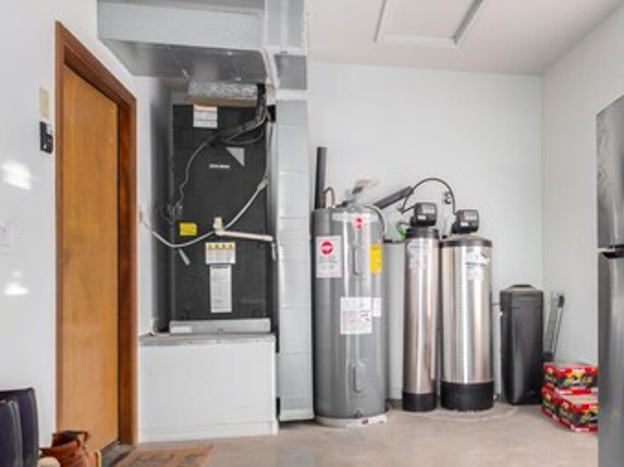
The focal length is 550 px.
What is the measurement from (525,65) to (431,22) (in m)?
1.09

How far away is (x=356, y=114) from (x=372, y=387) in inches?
84.4

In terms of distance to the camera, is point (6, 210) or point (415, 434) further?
point (415, 434)

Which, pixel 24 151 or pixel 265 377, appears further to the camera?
pixel 265 377

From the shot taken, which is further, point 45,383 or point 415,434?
point 415,434

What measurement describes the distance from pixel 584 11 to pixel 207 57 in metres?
2.37

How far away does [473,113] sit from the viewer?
449 cm

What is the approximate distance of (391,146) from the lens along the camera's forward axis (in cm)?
446

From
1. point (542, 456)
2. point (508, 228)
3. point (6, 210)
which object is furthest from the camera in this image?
point (508, 228)

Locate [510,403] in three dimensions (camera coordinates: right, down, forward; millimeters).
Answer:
(1518, 1298, 3991)

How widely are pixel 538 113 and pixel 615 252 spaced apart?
2.92m

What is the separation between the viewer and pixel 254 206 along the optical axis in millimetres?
3901

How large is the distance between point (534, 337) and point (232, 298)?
222cm

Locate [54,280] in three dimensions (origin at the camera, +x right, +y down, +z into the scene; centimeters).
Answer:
(-102, 19, 251)

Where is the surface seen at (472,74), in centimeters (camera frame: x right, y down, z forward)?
(137, -136, 450)

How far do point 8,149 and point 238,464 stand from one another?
1899mm

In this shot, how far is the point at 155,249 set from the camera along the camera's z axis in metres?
4.03

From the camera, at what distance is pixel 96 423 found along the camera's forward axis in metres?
3.21

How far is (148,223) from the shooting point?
12.6ft

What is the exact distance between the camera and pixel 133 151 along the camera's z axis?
137 inches

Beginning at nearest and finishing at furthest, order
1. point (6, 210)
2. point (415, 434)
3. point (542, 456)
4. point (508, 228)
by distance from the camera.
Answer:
point (6, 210) → point (542, 456) → point (415, 434) → point (508, 228)

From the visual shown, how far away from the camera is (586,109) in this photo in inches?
144

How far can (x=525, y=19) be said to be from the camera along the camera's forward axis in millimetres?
3454
